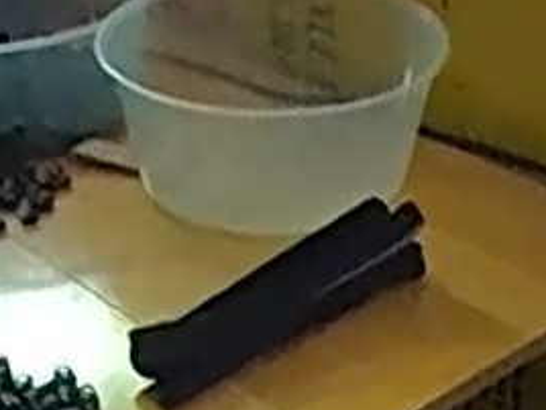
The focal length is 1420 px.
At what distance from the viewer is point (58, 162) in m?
1.083

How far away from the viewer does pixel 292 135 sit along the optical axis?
1.001 m

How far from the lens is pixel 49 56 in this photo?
1.040 m

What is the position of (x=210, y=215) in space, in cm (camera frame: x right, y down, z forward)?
(-4.4, 0.7, 101.5)

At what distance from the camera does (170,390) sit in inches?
31.11

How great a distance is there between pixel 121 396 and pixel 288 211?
27.7cm

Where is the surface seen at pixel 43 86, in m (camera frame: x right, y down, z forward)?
(-0.167, -0.086, 1.047)

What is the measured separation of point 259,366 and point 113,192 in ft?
0.779

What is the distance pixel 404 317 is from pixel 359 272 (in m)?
0.039

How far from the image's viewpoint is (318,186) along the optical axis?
102.2 centimetres

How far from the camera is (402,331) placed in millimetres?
864

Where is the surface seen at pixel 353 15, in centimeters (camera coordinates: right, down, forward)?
(6.4, -15.0, 114.3)

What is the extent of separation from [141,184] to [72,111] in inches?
3.81

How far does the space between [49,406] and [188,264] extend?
27.7cm

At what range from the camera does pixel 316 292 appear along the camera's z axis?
33.82 inches

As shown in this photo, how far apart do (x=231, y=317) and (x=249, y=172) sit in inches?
7.80

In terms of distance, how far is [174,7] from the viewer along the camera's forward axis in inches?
45.70

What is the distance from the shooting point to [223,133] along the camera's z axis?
38.88 inches
